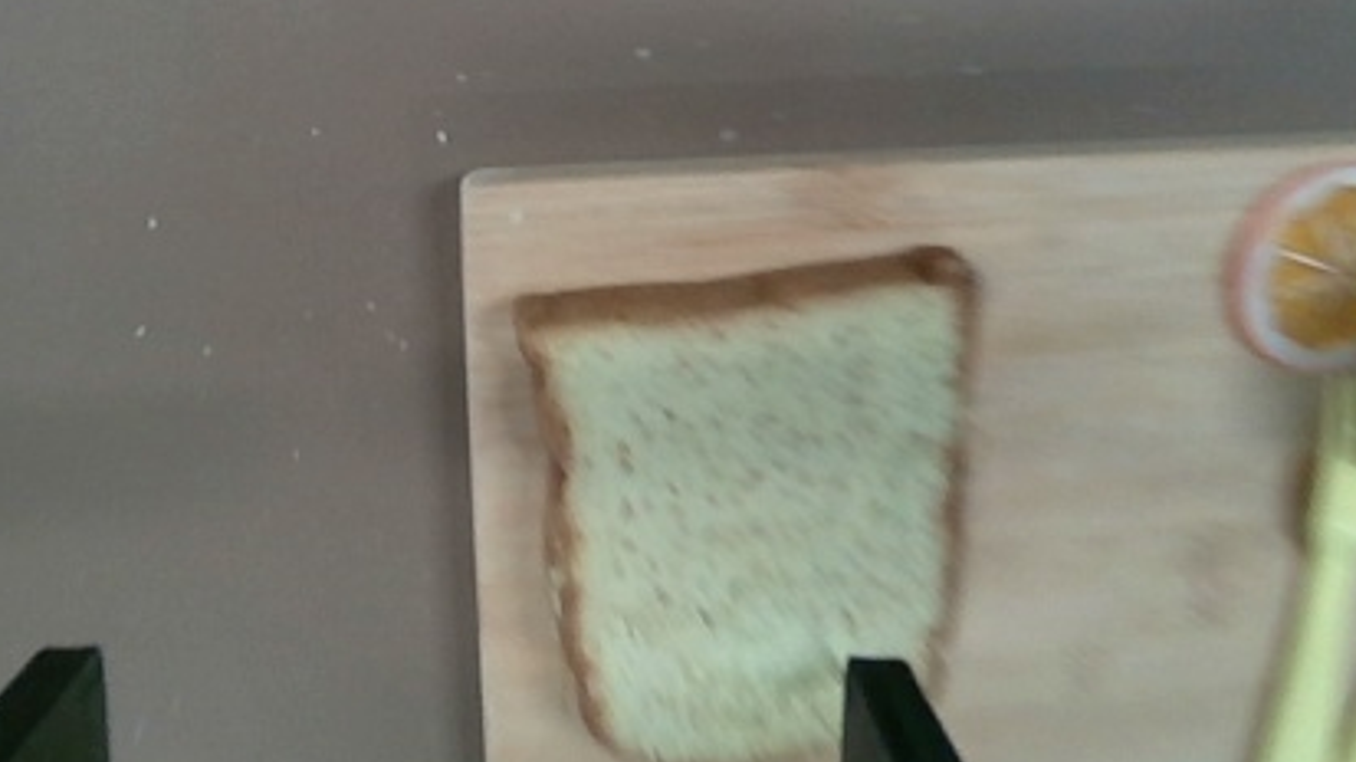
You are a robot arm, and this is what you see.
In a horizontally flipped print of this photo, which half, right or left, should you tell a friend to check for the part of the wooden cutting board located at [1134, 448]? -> left
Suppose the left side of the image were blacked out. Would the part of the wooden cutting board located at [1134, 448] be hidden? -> no
